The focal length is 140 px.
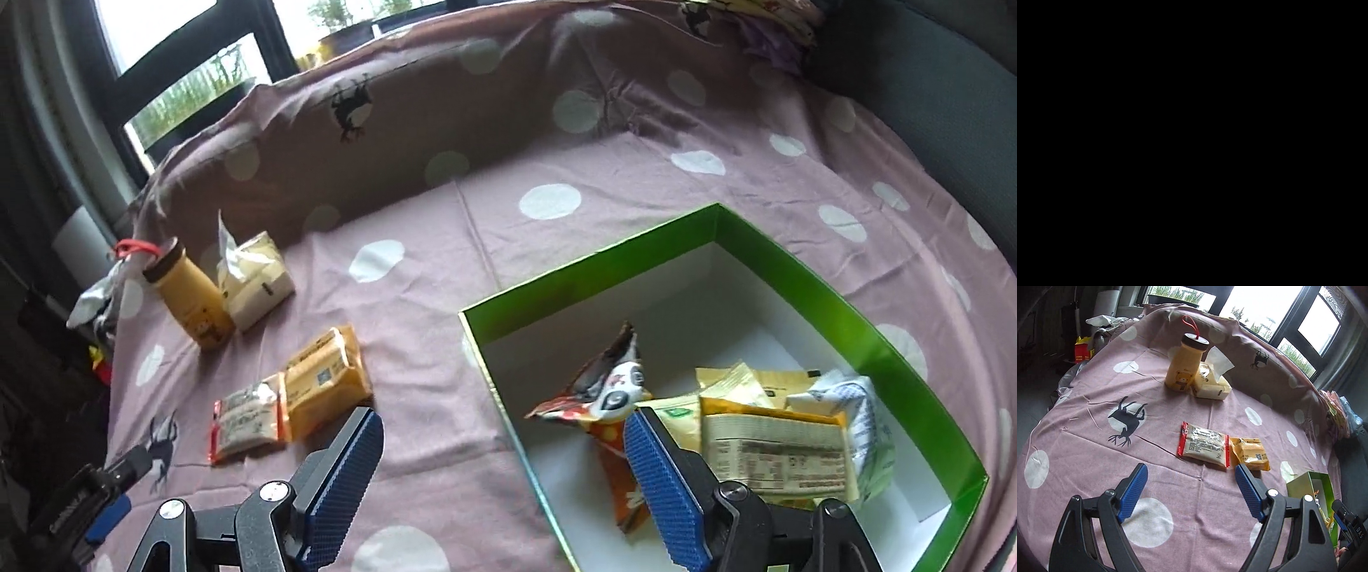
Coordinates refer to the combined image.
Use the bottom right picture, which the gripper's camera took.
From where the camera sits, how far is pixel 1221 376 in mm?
327

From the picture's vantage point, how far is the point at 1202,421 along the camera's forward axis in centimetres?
28.5

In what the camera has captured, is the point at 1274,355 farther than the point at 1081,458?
Yes

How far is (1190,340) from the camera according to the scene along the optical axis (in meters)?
0.229

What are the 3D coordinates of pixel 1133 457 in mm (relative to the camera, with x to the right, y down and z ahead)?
(-88, 41, 183)

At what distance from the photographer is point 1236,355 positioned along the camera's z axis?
0.435m

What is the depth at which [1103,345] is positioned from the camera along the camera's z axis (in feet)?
1.145

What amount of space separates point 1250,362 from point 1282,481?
42.9cm

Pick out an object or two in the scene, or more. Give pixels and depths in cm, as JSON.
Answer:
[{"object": "dotted cloth", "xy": [1171, 409], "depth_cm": 27.1}]

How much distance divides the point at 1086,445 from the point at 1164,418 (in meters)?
0.150

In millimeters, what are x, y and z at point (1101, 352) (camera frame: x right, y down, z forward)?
(-276, -232, 288)

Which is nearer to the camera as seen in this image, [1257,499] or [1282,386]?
[1257,499]

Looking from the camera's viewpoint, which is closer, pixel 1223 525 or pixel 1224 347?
pixel 1223 525

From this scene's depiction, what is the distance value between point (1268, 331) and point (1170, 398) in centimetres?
121.5

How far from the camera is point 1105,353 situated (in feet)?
0.959

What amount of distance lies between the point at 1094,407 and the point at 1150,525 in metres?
0.212

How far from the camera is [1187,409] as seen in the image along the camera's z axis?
290 millimetres

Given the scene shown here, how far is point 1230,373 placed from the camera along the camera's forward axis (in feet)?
1.549
